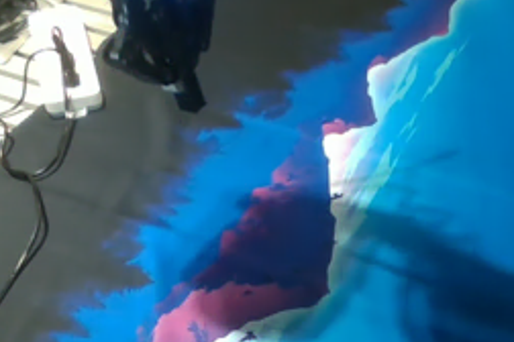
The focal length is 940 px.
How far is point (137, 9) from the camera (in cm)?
74.3
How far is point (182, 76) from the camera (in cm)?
80.2
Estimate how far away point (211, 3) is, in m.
0.81
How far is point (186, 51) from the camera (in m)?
0.80
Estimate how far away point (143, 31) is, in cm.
75.5
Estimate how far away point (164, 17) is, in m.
0.76
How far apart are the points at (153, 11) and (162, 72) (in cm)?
5.1
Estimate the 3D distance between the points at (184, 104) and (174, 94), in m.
0.01
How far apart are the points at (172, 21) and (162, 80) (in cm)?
4.9
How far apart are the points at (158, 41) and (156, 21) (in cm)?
2.0
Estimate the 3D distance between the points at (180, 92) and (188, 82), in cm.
1.1
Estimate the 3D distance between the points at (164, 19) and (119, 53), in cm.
4.8
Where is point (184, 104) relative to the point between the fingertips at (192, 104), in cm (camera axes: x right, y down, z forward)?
-0.5, 0.4, -1.9
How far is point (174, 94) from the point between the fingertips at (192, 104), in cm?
2.7
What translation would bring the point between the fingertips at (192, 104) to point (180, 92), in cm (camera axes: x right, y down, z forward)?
-0.7, -0.5, -2.7
